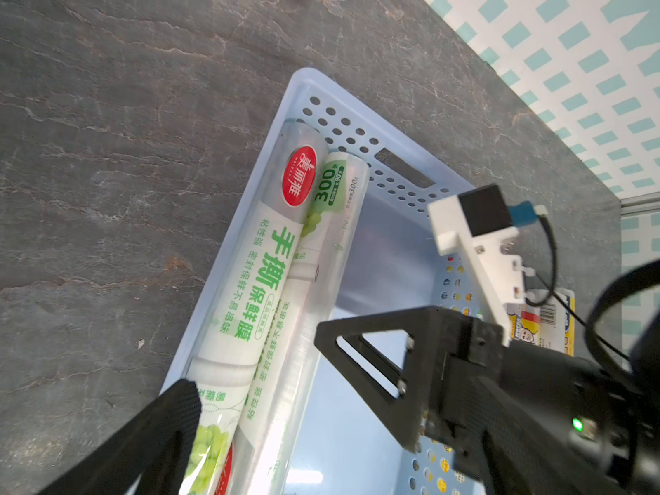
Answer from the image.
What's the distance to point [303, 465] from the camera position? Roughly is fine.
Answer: About 25 cm.
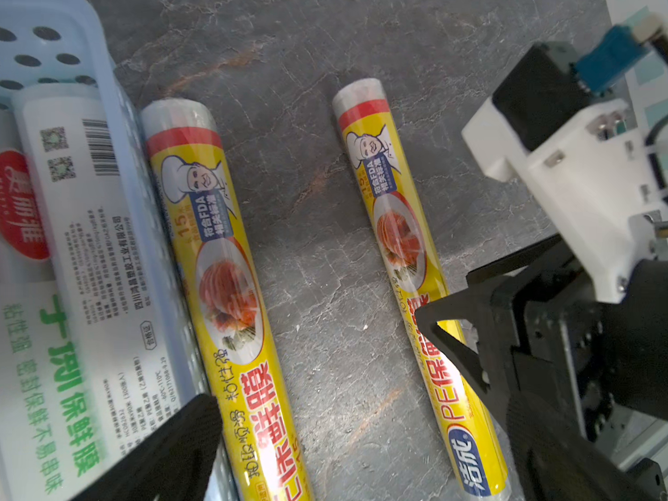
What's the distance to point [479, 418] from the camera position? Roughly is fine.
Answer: About 21 cm.
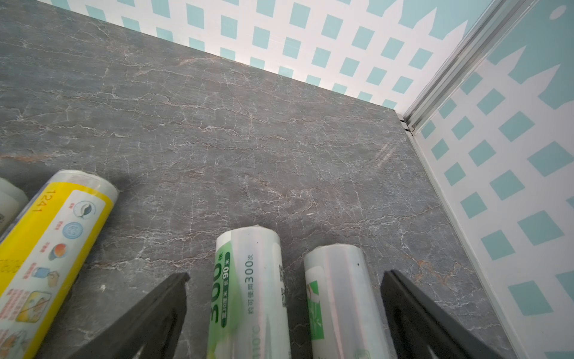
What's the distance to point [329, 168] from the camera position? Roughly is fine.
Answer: About 27 cm.
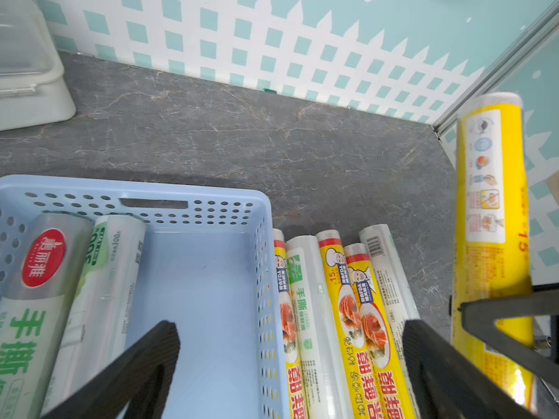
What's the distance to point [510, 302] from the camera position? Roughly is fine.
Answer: About 13 cm.
